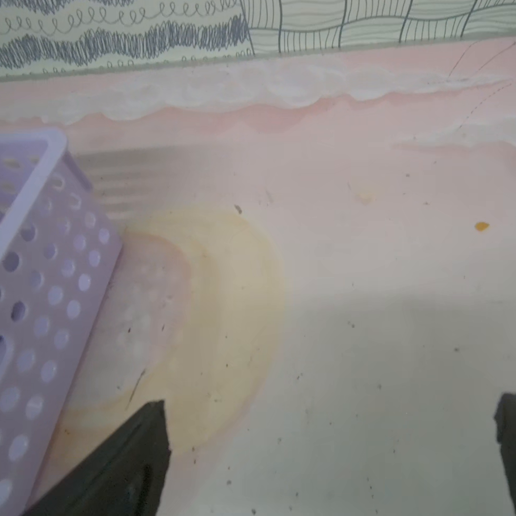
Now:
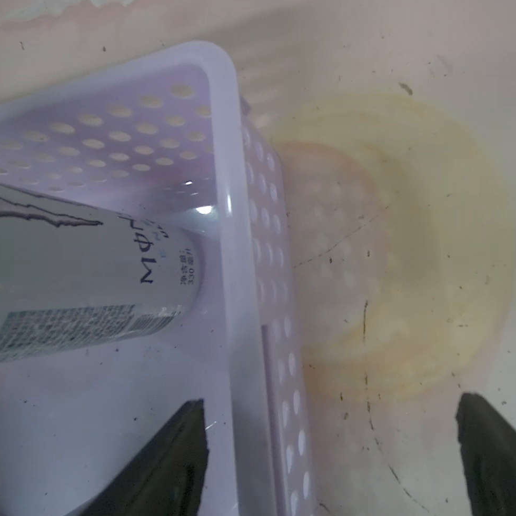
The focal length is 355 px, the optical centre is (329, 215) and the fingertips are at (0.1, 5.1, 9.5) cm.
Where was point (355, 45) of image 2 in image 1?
[214, 176]
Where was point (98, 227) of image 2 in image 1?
out of view
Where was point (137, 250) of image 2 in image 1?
out of view
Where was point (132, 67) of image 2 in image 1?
[2, 135]
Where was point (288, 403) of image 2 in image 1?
[0, 436]
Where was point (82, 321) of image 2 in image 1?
out of view
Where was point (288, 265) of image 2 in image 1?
[85, 323]
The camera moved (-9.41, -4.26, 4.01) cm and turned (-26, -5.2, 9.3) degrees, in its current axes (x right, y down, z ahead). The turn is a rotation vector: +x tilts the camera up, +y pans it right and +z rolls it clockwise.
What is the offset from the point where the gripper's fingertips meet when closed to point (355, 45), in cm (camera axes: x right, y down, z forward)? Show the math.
In image 1: (214, 176)
Lens distortion: small
Corrected for the turn = (214, 176) rotated by (26, 5.2, -9.3) degrees = (214, 17)
Parallax in x = 214 - 355 = -141 px
Pixels from centre = 214 - 329 = -115 px
Depth = (focal length * move right - pixels from centre * move ahead) / parallax = (355 * (-9.41) - (-115) * 4.01) / (-141) = (-3340.55 - (-461.15)) / (-141) = -2879.4 / (-141) = 20.4 cm
Right of the camera ≈ 1.5 cm
Down from the camera ≈ -9.1 cm
From the fingertips = (right, down, depth) - fingertips = (1.5, -9.1, 20.4) - (0.1, 5.1, 9.5) = (1.4, -14.2, 10.9) cm
Between the fingers? no
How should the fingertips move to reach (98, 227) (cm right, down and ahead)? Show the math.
In image 1: out of view, so can't triangulate
Depth by eye ≈ 14.1 cm
Right of the camera = (x - centre x) * depth / focal length = (98 - 329) * 14.1 / 355 = -9.2 cm
Down from the camera = (y - centre y) * depth / focal length = (227 - 215) * 14.1 / 355 = 0.5 cm
From the fingertips = (right, down, depth) - fingertips = (-9.2, 0.5, 14.1) - (0.1, 5.1, 9.5) = (-9.3, -4.6, 4.6) cm
Between the fingers? no
